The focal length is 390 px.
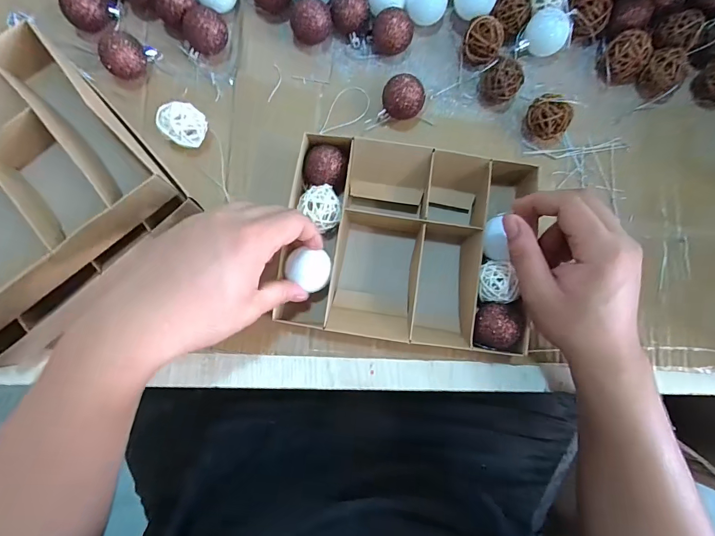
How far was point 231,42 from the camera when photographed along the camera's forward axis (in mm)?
392

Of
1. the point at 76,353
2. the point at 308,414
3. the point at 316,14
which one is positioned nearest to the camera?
the point at 76,353

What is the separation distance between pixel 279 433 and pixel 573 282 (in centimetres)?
35.6

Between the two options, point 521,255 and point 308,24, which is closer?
point 521,255

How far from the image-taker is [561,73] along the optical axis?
1.303ft

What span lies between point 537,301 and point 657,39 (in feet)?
1.00

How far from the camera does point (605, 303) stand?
0.866 feet

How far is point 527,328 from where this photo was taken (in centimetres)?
31.6

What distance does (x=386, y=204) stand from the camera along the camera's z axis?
1.216 feet

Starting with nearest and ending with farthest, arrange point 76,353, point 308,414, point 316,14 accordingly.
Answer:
1. point 76,353
2. point 316,14
3. point 308,414

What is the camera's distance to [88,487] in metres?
0.25

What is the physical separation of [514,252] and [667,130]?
24.4 cm

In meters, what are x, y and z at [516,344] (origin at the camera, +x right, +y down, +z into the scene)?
(0.130, 0.063, 0.319)

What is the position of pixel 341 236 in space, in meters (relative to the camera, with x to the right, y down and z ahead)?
(-0.014, -0.026, 0.333)

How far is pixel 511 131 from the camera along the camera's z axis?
0.39 meters

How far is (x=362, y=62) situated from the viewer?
391mm

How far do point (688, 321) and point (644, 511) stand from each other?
17.6 cm

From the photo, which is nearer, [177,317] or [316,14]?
[177,317]

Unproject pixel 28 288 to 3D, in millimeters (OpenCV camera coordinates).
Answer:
(-246, 15, 297)

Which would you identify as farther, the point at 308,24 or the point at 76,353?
the point at 308,24

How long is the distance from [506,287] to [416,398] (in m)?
0.22

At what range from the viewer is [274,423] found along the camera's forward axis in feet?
1.53

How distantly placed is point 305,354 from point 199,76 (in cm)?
28.5
